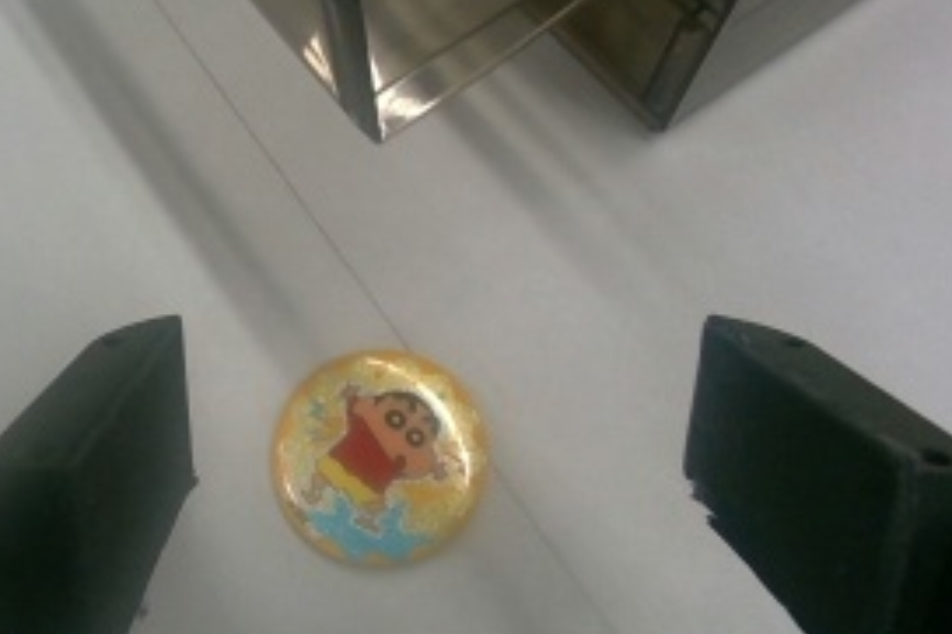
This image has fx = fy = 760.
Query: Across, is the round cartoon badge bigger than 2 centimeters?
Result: Yes.
